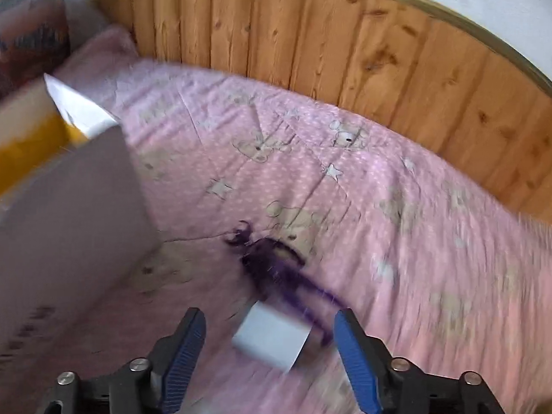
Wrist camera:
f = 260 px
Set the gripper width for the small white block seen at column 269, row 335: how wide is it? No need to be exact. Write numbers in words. forty-six millimetres
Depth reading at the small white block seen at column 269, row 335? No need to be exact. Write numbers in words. one hundred seventy-six millimetres
